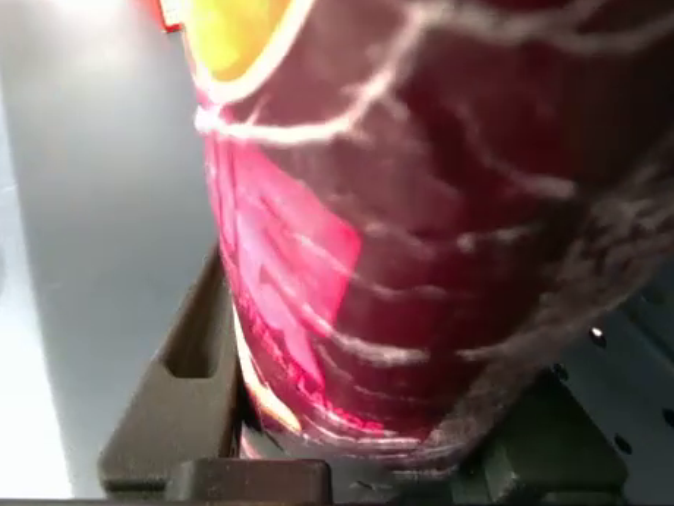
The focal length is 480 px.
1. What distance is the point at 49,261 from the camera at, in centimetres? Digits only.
20.9
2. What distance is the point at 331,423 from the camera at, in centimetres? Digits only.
6.9
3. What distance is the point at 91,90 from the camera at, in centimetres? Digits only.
27.8
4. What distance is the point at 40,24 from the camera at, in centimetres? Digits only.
31.5
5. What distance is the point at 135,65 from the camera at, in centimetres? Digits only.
29.5
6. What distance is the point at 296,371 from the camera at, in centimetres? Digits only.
6.4
